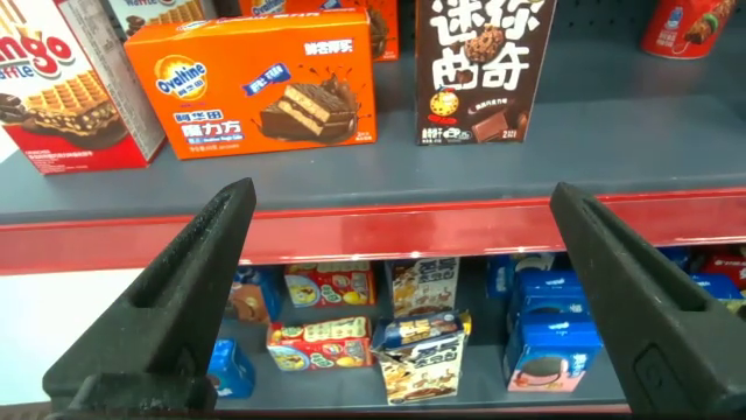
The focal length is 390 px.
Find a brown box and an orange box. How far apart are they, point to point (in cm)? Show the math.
Brown box: at (486, 64), depth ~ 27.6 cm
Orange box: at (252, 79), depth ~ 28.7 cm
Offset across the image ~ 17.3 cm
Depth offset = 28.7 - 27.6 = 1.1 cm
Distance = sqrt(offset across the image**2 + depth offset**2) = sqrt(17.3**2 + 1.1**2) = 17.3 cm
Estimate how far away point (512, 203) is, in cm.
27.3
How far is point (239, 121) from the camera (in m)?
0.311
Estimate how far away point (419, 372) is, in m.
0.511
